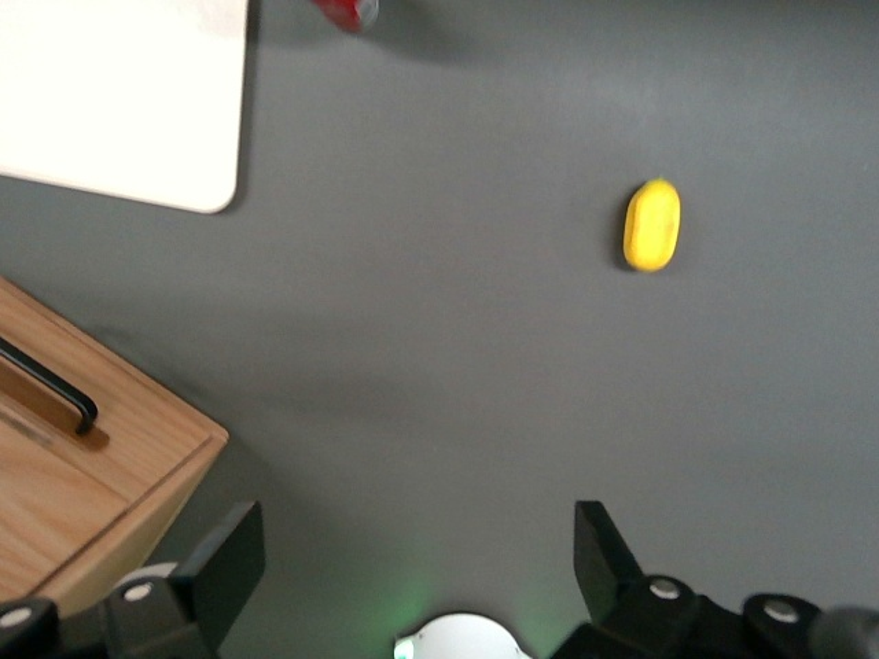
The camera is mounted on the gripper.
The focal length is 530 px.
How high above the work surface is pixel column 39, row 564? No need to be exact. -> 241 mm
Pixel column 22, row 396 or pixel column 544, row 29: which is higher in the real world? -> Pixel column 22, row 396
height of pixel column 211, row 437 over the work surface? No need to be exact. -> 26 mm
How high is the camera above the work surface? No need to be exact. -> 553 mm
